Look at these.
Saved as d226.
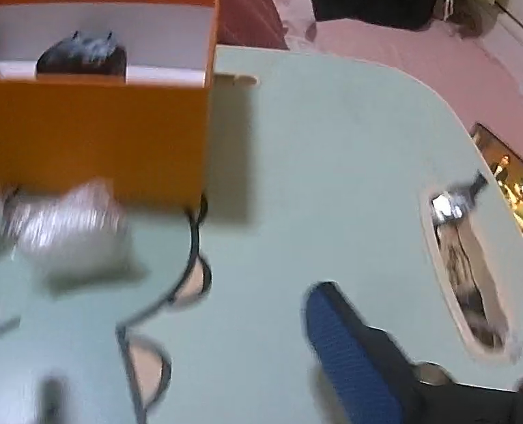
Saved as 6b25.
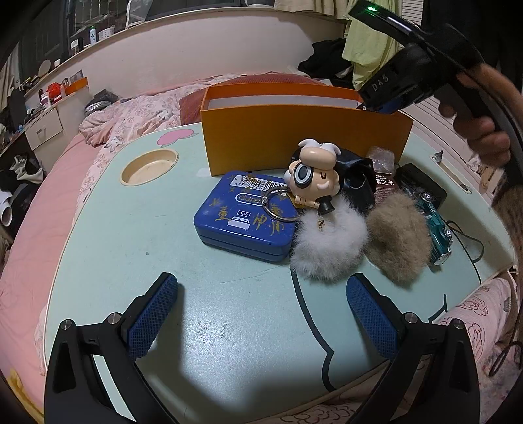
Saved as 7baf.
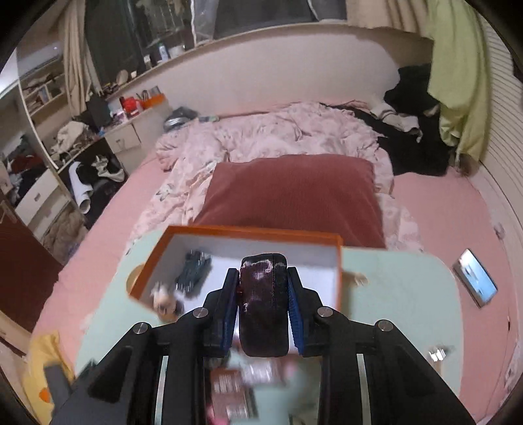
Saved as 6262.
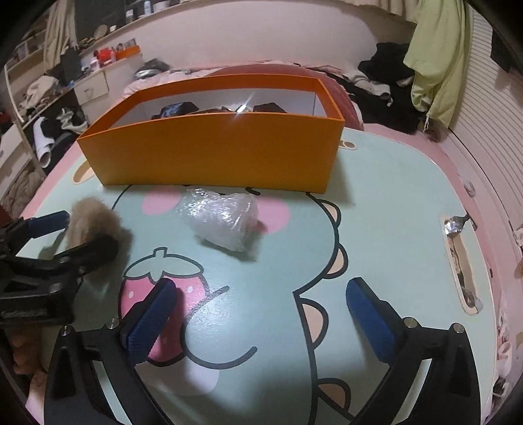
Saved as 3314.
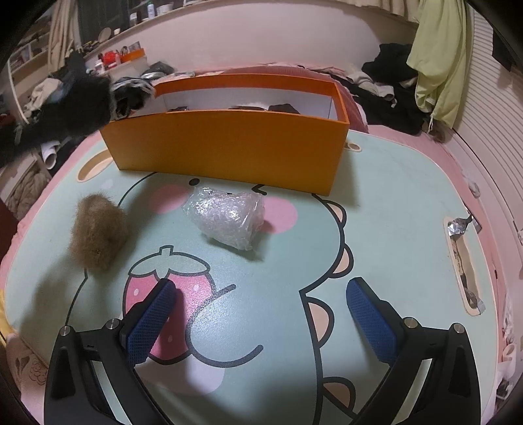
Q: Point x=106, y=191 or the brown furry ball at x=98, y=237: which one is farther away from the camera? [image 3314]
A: point x=106, y=191
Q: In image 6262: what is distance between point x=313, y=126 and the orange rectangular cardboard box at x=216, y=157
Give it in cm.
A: 7.4
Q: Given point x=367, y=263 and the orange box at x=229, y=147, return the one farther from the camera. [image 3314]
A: orange box at x=229, y=147
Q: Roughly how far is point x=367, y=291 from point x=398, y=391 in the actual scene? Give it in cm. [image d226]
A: 10.7
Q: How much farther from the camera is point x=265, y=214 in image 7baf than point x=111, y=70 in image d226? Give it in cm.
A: 14.3
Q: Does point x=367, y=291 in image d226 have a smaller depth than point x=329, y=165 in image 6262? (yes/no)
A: no
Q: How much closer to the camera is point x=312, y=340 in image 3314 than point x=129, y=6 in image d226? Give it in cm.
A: 13.8
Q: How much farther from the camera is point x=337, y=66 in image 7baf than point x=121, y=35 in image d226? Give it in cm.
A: 58.9
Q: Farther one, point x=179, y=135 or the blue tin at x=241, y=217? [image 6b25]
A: point x=179, y=135
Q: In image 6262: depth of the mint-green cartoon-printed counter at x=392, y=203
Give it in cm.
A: 16.1
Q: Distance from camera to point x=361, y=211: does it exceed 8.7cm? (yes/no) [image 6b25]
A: yes
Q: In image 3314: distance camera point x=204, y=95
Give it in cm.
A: 20.7
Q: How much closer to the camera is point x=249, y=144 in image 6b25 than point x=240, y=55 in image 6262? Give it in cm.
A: 75.8
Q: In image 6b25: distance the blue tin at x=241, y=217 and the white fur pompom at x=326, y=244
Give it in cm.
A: 5.3
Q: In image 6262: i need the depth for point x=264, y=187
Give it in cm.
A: 16.9
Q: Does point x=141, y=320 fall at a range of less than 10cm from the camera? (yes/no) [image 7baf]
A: no
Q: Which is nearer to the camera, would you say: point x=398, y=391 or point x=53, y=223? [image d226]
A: point x=398, y=391
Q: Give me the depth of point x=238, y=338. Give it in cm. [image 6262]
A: 9.9
